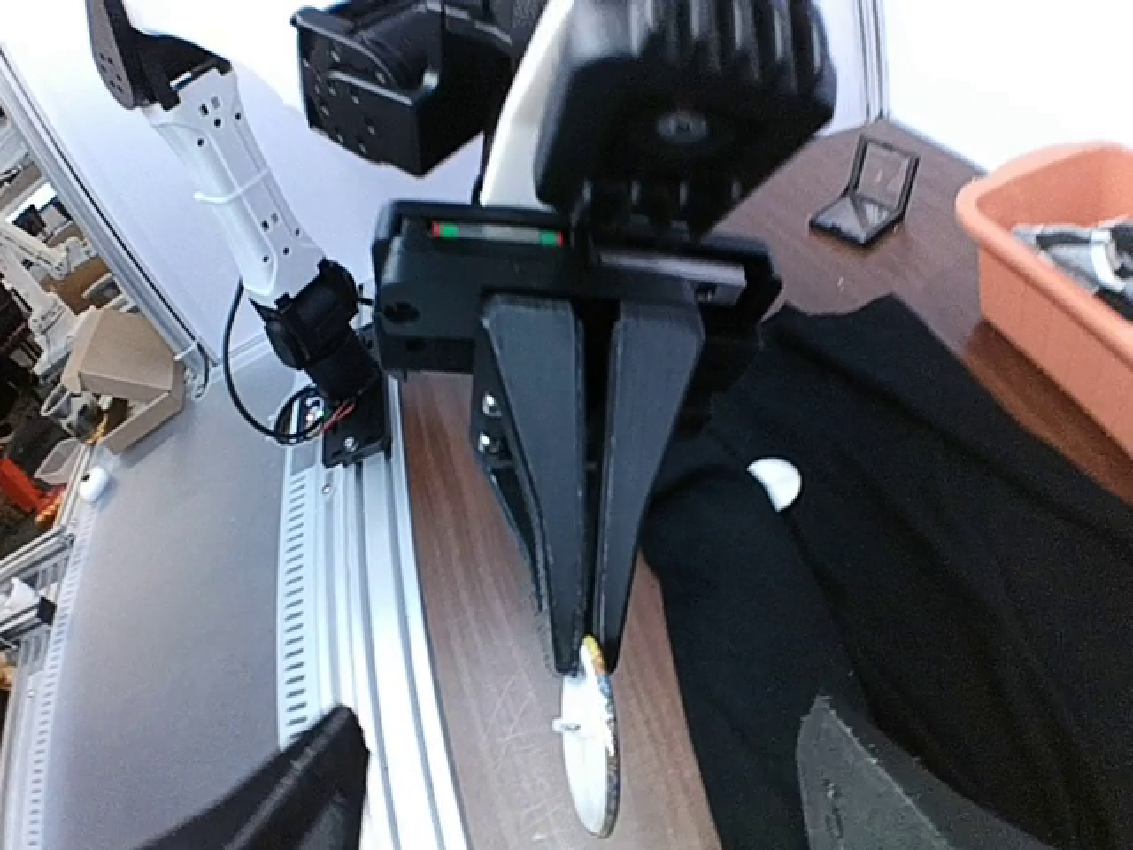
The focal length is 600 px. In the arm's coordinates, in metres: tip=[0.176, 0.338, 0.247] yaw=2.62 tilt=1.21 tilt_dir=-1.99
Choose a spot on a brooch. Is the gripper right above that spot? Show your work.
Brooch: at (588, 757)
Where the gripper would land: (594, 751)
Offset right in the picture ≈ -0.004 m
Offset up in the picture ≈ 0.000 m
Picture right, in the arm's axes = (cos(yaw), sin(yaw)) = (cos(2.62), sin(2.62)) = (-0.867, 0.498)
Picture up, in the arm's axes = (-sin(yaw), cos(yaw)) = (-0.498, -0.867)
Move = offset right * picture right + offset up * picture up = -0.004 * (-0.867, 0.498) + 0.000 * (-0.498, -0.867) = (0.003, -0.002) m
Target = tip + move = (0.176, 0.338) + (0.003, -0.002) = (0.179, 0.336) m
Distance to move = sqrt(0.003^2 + (-0.002)^2) = 0.004 m
Lined up (within 0.02 m)? 0.004 < 0.02, so yes
